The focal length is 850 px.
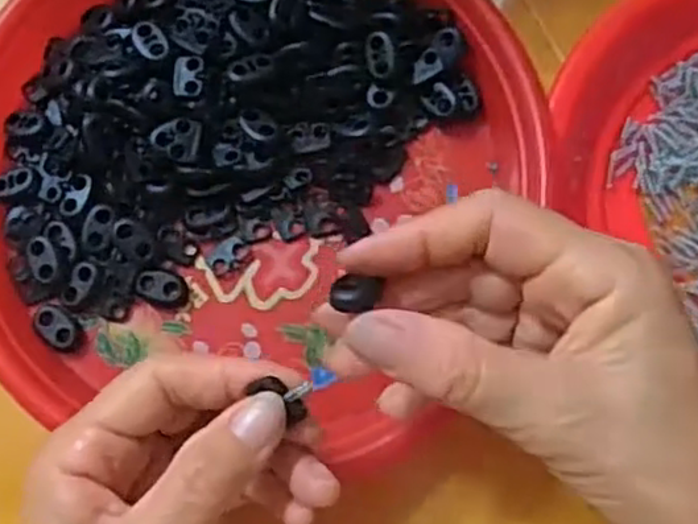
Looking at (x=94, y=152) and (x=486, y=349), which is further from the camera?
(x=94, y=152)

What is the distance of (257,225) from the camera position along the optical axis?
1.144 feet

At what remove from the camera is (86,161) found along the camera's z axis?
340mm

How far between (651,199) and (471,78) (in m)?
0.089

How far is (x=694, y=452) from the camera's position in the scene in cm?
22.7

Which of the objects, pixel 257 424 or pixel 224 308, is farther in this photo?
pixel 224 308

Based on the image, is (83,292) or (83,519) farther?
(83,292)

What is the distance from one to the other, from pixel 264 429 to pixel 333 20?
0.602 ft

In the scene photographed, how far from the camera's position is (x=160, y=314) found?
1.115 feet

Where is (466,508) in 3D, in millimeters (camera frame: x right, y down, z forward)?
(44, 95, 337)

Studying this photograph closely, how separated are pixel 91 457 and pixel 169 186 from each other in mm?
127

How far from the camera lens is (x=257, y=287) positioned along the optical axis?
1.137ft

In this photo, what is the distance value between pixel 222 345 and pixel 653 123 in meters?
0.204

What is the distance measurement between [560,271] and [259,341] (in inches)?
5.65

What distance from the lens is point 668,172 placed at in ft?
1.180

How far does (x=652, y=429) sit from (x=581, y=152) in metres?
0.159

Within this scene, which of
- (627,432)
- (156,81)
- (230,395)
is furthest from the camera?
(156,81)

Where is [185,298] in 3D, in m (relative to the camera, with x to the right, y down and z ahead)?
(-0.068, 0.015, 0.343)

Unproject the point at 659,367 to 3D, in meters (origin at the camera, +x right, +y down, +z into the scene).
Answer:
(0.080, 0.027, 0.232)

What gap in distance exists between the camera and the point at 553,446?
22.8cm

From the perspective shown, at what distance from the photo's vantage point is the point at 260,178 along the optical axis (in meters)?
0.341

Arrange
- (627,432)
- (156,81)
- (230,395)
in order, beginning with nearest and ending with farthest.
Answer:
1. (627,432)
2. (230,395)
3. (156,81)

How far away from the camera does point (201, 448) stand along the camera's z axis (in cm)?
23.8
